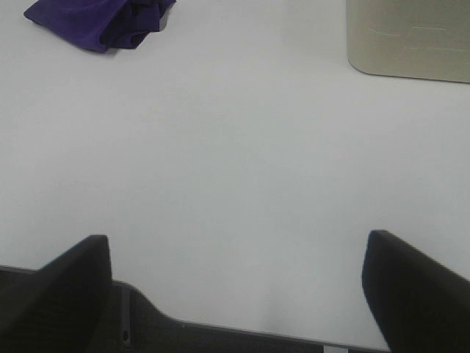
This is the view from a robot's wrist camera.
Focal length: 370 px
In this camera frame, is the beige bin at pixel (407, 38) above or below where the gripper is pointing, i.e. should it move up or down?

up

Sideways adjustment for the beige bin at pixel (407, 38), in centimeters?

20.0 centimetres to the right

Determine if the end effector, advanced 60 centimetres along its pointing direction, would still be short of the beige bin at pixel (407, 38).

no

